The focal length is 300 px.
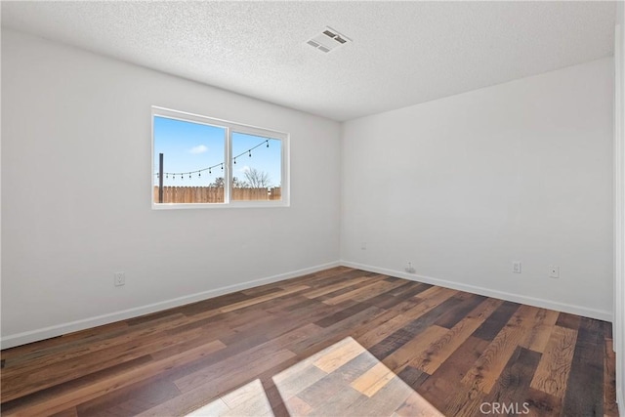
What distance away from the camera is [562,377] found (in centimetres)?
189

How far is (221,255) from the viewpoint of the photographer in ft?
11.6

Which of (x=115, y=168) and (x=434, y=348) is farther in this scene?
(x=115, y=168)

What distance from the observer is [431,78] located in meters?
3.21

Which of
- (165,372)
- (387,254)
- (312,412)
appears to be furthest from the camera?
(387,254)

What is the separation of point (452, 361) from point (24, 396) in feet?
8.70

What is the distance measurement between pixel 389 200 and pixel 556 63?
235 centimetres

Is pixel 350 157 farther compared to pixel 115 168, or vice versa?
pixel 350 157

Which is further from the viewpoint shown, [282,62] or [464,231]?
[464,231]

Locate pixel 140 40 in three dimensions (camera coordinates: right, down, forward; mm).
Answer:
(-1398, -1362, 2416)

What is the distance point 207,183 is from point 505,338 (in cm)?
330

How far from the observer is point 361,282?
4039mm

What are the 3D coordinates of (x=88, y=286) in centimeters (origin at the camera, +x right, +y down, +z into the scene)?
(-197, 69, 262)

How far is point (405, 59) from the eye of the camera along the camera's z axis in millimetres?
2754

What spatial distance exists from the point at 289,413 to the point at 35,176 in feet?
8.56

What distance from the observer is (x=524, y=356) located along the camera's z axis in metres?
2.13

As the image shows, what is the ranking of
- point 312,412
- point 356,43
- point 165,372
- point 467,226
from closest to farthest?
point 312,412, point 165,372, point 356,43, point 467,226

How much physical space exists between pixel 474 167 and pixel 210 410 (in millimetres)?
3556

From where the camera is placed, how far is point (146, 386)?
1.82 m

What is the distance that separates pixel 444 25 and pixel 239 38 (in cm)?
158

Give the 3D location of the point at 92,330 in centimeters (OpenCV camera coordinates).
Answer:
(-190, 106, 258)

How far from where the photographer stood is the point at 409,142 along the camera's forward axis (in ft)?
13.8

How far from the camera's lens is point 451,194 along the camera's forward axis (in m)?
3.79
